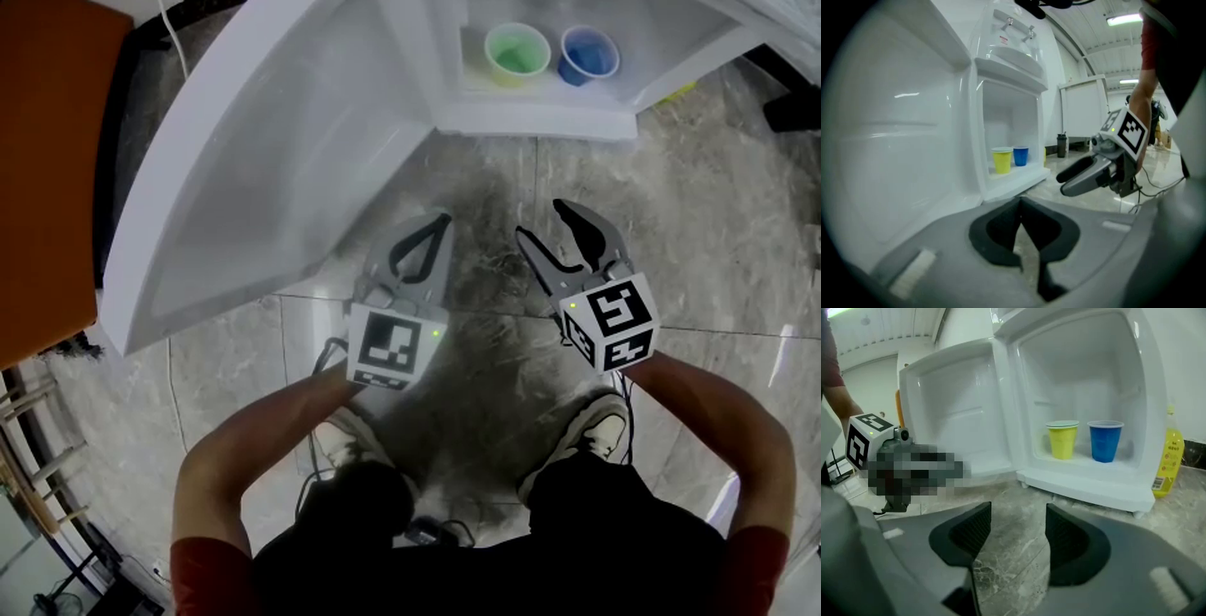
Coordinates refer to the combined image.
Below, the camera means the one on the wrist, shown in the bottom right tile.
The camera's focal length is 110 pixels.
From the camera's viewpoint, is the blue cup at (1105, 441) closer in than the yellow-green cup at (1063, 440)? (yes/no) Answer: Yes
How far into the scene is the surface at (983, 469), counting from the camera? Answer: It's roughly 30.2 centimeters from the lens.
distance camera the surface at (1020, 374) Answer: Its depth is about 19.7 centimeters.
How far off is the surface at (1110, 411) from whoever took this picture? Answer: About 21.1 centimeters.
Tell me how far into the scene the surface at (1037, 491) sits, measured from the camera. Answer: Its depth is about 27.4 centimeters.
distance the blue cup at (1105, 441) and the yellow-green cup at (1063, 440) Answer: About 8.5 centimeters, straight-line.
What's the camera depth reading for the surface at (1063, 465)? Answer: It's roughly 22.6 centimeters from the lens.
